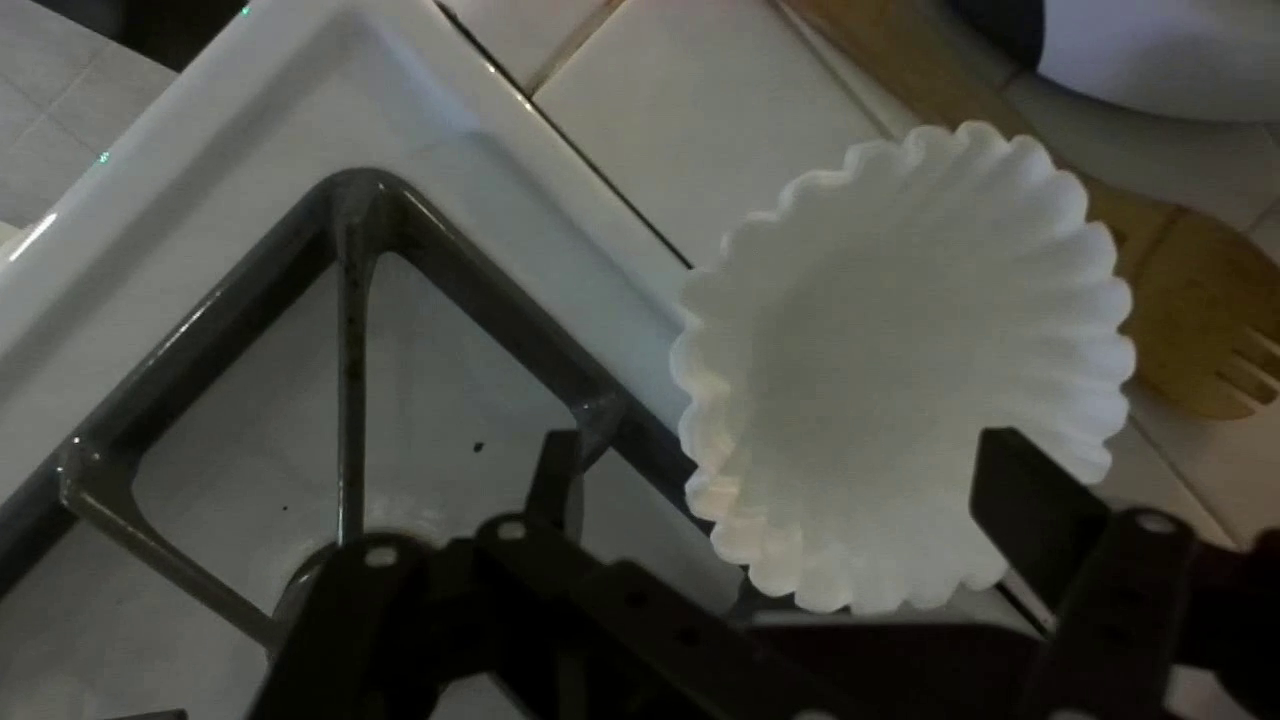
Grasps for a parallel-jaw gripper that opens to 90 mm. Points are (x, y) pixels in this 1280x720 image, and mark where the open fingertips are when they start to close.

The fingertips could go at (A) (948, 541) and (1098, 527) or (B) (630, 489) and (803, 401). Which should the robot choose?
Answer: B

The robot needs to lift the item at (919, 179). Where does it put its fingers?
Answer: [[902, 291], [981, 112]]

